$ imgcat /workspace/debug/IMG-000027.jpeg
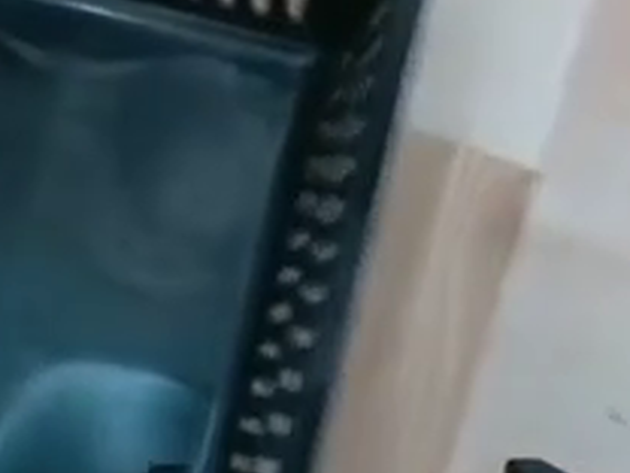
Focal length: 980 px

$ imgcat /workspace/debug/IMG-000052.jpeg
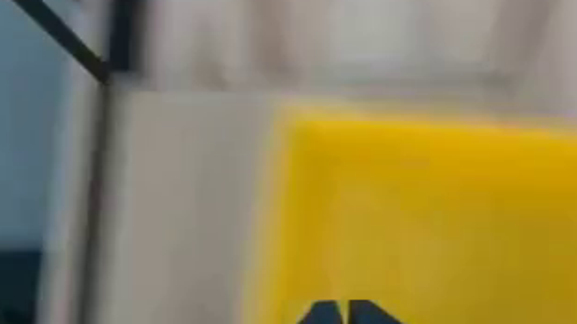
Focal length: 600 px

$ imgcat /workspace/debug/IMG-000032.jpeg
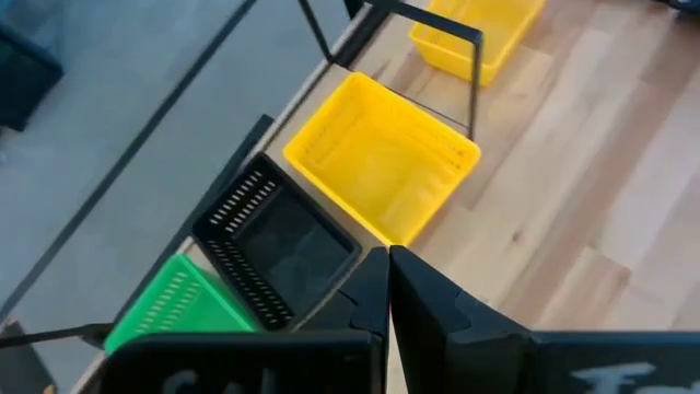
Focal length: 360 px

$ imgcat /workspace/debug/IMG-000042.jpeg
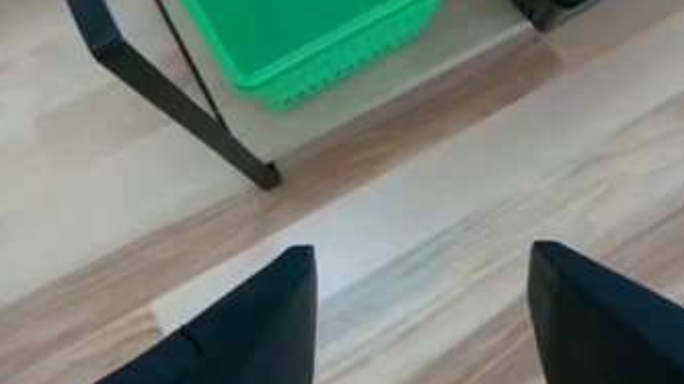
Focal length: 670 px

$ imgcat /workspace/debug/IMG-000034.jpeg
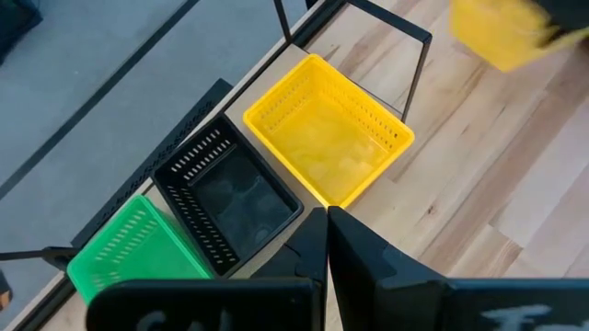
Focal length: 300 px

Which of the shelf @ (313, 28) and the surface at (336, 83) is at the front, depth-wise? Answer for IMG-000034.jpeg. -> surface at (336, 83)
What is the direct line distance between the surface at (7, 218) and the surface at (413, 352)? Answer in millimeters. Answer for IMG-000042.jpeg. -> 235
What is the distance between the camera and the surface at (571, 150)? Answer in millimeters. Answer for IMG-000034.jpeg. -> 360
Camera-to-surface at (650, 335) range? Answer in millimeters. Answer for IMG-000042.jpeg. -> 72
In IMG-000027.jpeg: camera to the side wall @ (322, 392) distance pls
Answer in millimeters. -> 140
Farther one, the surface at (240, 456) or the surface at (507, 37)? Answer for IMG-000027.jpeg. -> surface at (507, 37)
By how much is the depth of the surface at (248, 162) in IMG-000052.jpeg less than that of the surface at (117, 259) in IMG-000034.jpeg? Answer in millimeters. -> 51
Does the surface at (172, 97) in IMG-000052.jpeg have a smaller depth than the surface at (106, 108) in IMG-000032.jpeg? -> yes
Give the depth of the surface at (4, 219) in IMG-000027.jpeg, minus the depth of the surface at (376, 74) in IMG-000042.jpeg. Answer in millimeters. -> -150
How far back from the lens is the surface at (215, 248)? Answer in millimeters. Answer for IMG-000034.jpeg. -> 328
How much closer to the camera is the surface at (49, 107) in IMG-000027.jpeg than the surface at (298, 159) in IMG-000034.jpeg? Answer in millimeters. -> 175
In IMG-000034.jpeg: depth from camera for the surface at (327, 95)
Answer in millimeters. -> 374
